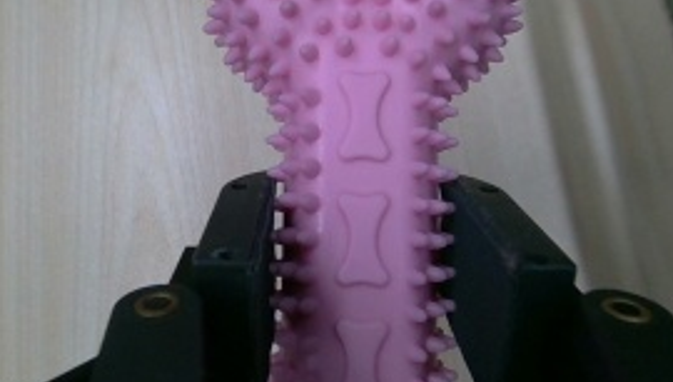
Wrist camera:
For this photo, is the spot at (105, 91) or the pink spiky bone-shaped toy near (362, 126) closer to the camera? the pink spiky bone-shaped toy near (362, 126)
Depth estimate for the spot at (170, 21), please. 0.184 meters
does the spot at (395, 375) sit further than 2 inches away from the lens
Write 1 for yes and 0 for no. 1
